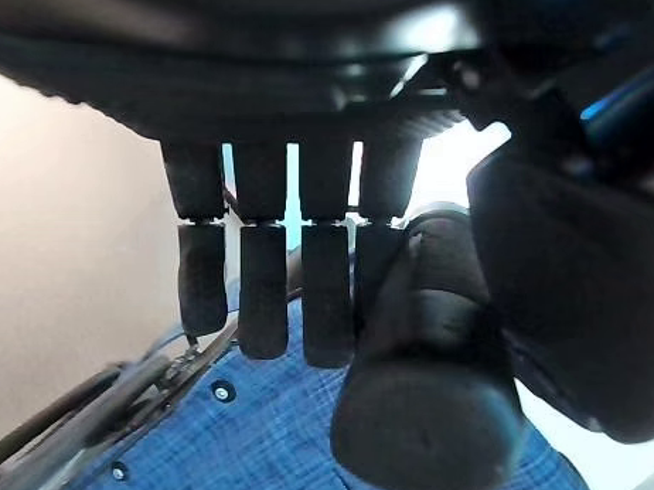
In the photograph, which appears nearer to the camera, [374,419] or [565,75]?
[565,75]

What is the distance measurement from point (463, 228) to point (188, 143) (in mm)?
68

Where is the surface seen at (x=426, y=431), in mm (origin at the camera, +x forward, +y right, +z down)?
(79, 19, 35)

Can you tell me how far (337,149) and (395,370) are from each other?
52mm

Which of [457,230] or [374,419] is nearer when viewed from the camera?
[374,419]

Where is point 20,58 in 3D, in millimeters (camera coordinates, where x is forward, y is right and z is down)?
(60, -43, -26)

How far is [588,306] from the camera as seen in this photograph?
62 millimetres

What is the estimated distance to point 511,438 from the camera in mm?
76

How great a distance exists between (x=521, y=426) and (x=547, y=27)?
0.063 meters

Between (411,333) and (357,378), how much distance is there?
1.3 cm

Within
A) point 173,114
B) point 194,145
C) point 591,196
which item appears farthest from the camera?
point 194,145

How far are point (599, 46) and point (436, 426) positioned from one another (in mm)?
63

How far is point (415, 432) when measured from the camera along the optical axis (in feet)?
0.261

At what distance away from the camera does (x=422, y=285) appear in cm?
8.8

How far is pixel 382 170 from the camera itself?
10.7 centimetres

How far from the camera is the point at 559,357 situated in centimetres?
6.9

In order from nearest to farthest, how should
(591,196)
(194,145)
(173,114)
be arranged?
1. (591,196)
2. (173,114)
3. (194,145)

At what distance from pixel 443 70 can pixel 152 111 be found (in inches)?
1.90

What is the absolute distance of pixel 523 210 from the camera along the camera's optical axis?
0.064 m

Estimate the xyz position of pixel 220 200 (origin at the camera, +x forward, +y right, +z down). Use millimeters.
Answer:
(118, -29, -12)

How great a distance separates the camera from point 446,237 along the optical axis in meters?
0.103

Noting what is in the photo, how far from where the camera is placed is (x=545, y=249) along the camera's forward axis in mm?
63

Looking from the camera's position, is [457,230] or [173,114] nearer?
[173,114]
